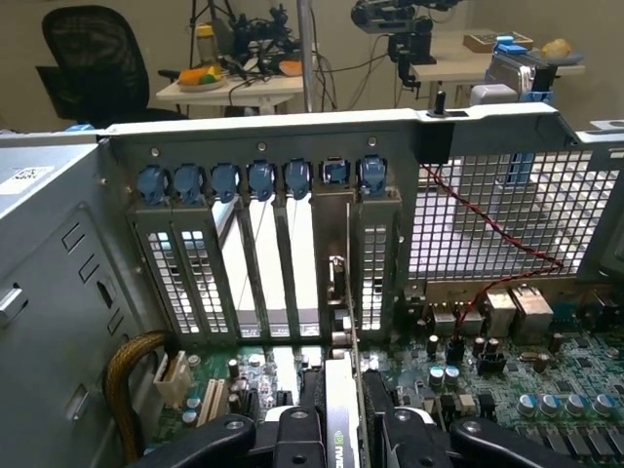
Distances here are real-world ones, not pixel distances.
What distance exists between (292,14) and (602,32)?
160.6 centimetres

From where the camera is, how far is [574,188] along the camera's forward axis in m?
0.21

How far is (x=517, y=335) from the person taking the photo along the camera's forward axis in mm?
249

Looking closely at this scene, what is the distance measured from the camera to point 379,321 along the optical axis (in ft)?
0.82

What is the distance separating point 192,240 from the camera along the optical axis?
218mm

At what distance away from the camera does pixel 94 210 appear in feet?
0.61

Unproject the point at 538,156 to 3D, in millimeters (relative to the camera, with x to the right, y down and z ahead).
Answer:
(122, -44, 204)

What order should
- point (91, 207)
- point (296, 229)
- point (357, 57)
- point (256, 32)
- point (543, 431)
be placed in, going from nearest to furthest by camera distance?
point (91, 207) → point (543, 431) → point (296, 229) → point (256, 32) → point (357, 57)

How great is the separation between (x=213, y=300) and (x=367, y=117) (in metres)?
0.15

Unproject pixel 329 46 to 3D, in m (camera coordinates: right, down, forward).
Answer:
(0.113, -1.221, 2.421)

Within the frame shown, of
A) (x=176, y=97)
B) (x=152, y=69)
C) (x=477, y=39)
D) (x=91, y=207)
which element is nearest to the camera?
(x=91, y=207)

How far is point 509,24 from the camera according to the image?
2.08m

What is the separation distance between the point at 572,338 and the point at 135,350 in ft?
0.88

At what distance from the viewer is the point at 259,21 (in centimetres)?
208.2

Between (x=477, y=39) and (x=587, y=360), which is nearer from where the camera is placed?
(x=587, y=360)

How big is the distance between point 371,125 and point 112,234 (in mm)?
144

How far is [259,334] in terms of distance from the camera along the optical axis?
265 mm

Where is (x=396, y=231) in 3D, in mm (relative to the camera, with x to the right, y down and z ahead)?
(47, -4, 214)

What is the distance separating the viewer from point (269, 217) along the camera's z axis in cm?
44.0

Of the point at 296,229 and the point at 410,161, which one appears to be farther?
the point at 296,229

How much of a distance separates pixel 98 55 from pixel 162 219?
246.6 centimetres

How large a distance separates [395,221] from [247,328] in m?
0.14

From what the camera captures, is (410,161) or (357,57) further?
(357,57)
